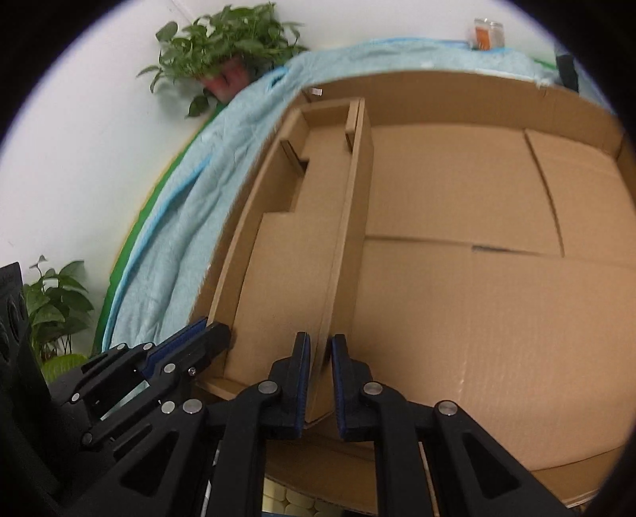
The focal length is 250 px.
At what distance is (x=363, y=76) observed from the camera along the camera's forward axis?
20.5 cm

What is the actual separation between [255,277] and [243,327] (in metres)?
0.037

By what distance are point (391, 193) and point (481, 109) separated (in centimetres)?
17.0

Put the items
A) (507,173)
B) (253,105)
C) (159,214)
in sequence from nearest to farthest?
1. (507,173)
2. (159,214)
3. (253,105)

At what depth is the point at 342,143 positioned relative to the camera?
0.203 metres

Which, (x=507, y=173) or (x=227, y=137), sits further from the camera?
(x=227, y=137)

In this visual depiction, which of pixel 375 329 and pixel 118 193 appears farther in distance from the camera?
pixel 118 193

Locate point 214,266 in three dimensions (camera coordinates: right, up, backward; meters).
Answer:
(-0.081, 0.006, -0.175)

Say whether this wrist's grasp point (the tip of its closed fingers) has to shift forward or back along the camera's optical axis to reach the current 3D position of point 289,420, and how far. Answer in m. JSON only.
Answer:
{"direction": "back", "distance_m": 0.063}

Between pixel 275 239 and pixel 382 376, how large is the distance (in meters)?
0.124

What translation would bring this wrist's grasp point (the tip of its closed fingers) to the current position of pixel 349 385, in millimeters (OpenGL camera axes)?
(9, -4, 48)

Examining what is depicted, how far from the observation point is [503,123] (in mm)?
182

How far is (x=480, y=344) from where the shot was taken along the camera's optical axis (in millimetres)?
135

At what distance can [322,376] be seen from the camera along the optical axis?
116 mm

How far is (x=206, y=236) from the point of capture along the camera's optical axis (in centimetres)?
29.5

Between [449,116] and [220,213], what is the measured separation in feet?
1.037

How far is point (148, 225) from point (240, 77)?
56.0 cm

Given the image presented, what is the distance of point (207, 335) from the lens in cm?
13.5

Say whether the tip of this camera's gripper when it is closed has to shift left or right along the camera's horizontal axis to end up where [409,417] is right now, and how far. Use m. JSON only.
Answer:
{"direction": "right", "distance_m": 0.026}

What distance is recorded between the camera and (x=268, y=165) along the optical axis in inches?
7.65

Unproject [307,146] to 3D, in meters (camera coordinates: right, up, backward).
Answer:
(-0.013, 0.128, -0.220)

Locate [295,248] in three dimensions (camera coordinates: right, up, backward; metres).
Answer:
(-0.018, 0.018, -0.168)

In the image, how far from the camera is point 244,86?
1.849ft

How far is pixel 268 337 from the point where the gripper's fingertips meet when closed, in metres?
0.040

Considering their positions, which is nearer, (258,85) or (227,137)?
(227,137)

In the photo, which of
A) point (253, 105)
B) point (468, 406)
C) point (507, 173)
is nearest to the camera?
point (468, 406)
